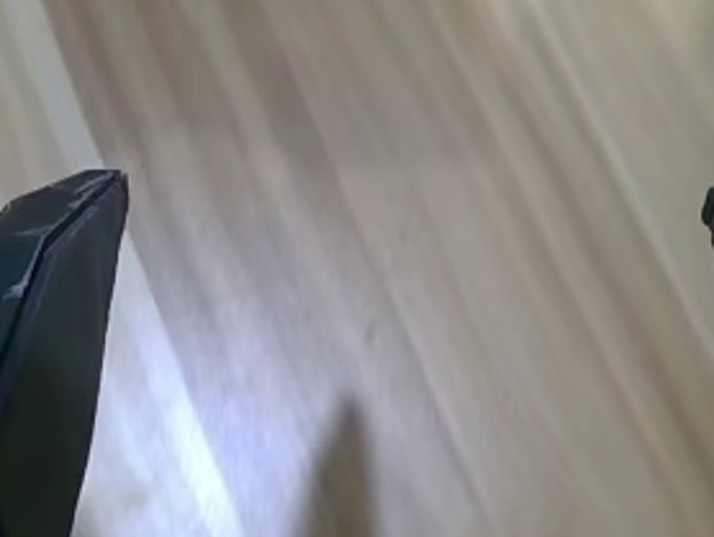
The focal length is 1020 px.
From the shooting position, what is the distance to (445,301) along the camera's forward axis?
0.27 metres

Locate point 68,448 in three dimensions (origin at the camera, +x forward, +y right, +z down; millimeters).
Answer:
(104, -29, 18)

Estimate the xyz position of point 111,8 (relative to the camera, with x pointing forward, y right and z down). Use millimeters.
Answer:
(266, -66, -70)

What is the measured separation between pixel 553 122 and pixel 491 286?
0.176 feet

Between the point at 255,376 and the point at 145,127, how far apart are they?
0.07 metres

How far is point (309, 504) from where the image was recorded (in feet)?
0.82

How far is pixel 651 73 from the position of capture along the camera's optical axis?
0.996ft

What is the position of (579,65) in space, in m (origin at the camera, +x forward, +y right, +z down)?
(0.298, 0.066, -0.060)

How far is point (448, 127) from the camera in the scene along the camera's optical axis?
0.927 ft

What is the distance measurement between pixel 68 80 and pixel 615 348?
0.16 metres

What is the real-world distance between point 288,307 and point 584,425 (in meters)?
0.08

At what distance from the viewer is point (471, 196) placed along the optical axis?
0.28 metres

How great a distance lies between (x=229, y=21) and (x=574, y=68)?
0.335 feet

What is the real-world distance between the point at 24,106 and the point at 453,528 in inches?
5.90

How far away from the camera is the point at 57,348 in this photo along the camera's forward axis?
101 mm

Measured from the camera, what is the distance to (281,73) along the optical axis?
0.898 ft

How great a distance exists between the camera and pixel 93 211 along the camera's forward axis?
11.4 centimetres

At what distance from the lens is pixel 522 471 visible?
264mm
